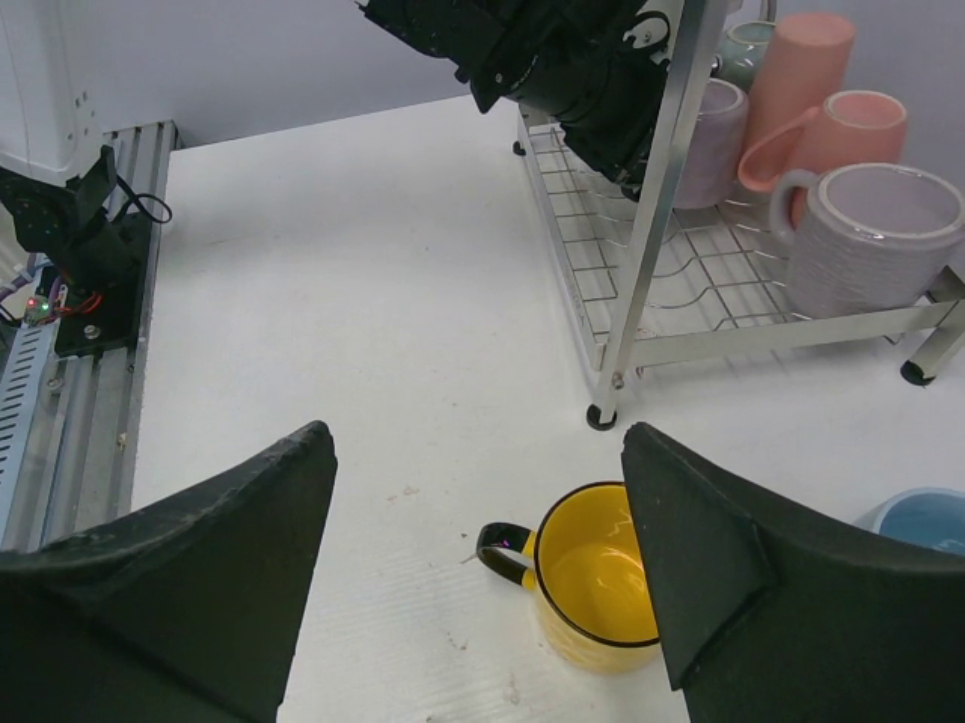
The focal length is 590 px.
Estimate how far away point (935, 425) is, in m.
0.441
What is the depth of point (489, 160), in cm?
68.6
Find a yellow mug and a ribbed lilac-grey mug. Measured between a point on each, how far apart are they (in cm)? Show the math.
Yellow mug: at (603, 595), depth: about 37.4 cm
Ribbed lilac-grey mug: at (875, 232), depth: about 37.8 cm
Gap in the image plane: about 29.4 cm
Depth gap = 37.8 - 37.4 = 0.4 cm
Distance = sqrt(gap in the image plane^2 + depth gap^2) = sqrt(29.4^2 + 0.4^2) = 29.4 cm
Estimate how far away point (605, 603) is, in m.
0.371
